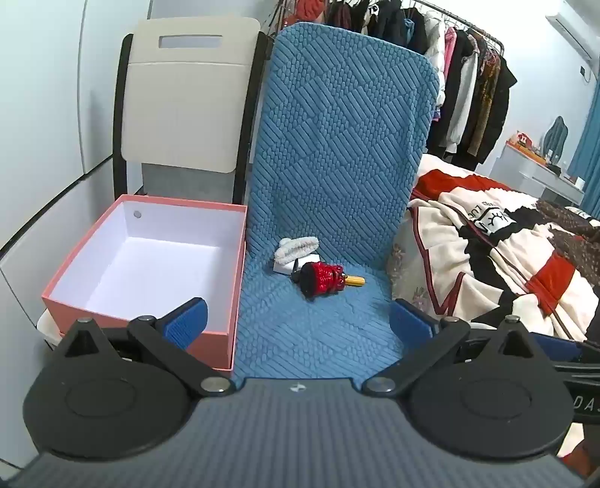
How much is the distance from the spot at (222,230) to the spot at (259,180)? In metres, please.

I get 0.152 meters.

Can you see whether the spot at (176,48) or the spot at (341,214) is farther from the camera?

The spot at (341,214) lies farther out.

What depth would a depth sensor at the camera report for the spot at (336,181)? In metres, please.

Looks like 0.631 meters.

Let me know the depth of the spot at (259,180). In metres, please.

About 0.614 meters from the camera.

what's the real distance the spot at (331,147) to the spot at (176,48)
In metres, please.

Best guess: 0.414 meters.

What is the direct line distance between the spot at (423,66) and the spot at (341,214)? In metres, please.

Roughly 0.401 meters.

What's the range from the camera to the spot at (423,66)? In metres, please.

The depth is 0.496 meters.

